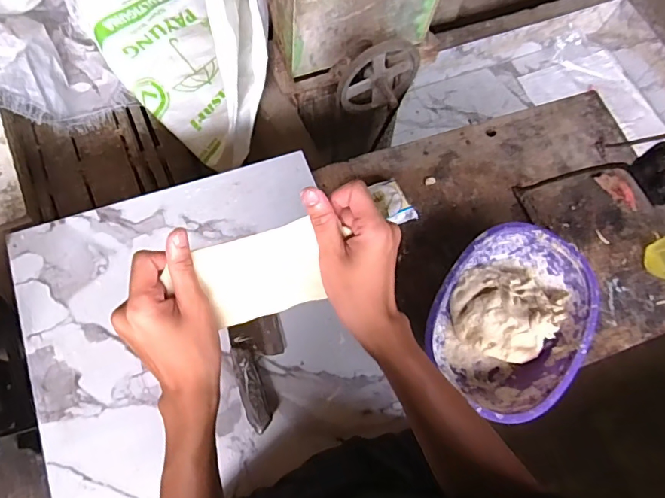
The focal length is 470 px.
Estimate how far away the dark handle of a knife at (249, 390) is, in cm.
66.5
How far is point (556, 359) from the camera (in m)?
0.669
